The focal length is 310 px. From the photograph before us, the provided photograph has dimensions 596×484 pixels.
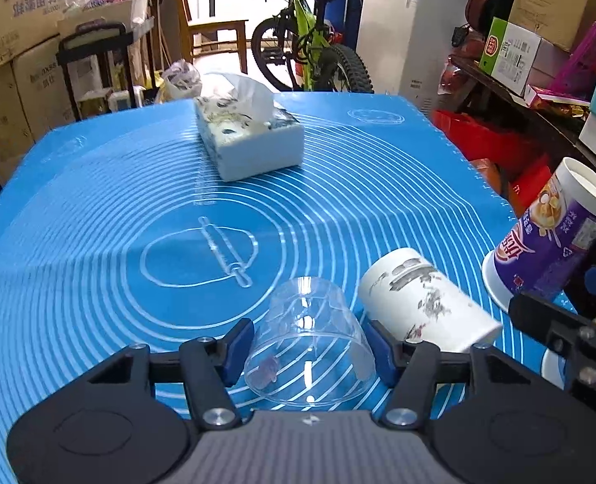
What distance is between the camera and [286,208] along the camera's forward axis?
0.279 metres

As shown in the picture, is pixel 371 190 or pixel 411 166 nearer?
pixel 371 190

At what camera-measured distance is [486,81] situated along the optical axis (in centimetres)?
76.2

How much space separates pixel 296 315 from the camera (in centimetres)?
13.8

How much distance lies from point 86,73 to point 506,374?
1073 mm

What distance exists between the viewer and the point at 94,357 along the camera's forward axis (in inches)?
6.74

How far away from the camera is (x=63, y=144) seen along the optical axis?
0.370 m

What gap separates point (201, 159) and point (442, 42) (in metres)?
1.210

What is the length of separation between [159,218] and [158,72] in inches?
58.12

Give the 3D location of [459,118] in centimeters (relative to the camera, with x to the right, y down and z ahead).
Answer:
(52.2, -41.1, 86.5)

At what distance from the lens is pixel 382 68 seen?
51.00 inches

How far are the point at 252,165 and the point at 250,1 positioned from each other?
2.740 metres

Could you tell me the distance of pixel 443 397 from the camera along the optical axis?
0.164 metres

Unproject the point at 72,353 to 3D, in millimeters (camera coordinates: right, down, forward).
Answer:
(-164, 78, 170)

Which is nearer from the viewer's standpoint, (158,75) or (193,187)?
(193,187)

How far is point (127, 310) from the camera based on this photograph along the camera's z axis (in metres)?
0.199

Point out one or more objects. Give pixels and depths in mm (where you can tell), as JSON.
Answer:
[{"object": "white paper cup", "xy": [426, 303], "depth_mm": 152}, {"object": "blue mat", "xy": [103, 229], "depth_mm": 253}, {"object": "purple paper cup", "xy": [549, 245], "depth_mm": 164}, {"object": "clear plastic cup", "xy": [307, 346]}, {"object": "white tissue box", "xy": [249, 137], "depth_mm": 273}]

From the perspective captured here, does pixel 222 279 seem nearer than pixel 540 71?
Yes
